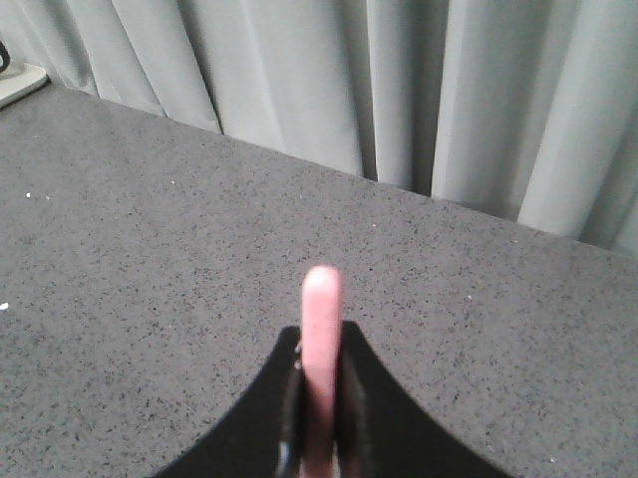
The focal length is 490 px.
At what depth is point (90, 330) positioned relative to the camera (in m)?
0.406

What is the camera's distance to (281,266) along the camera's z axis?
438 mm

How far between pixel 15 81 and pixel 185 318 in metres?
0.566

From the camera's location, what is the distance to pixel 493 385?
33.9cm

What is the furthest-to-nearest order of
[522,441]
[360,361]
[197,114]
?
[197,114], [522,441], [360,361]

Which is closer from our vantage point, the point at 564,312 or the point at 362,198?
the point at 564,312

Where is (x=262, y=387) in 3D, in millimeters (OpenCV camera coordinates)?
(-9, 28, 85)

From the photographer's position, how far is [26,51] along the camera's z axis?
758 millimetres

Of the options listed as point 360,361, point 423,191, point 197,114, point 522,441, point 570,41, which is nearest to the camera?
point 360,361

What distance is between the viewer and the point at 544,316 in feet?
1.234

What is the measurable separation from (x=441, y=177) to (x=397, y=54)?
0.421ft

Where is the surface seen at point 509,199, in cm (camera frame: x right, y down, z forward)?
(18.9, -2.7, 48.2)

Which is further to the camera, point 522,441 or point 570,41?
point 570,41

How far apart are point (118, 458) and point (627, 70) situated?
0.431 meters

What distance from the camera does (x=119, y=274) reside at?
45.0 centimetres

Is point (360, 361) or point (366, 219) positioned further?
point (366, 219)

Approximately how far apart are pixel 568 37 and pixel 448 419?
28.5cm

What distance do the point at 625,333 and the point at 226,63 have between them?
45.1cm

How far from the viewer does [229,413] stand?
0.078 metres

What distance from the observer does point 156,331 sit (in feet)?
1.310

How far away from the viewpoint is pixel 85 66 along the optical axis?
70.0cm

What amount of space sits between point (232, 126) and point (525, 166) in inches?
13.20

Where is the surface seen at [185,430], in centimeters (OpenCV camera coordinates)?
(-8.8, 13.8, 33.6)
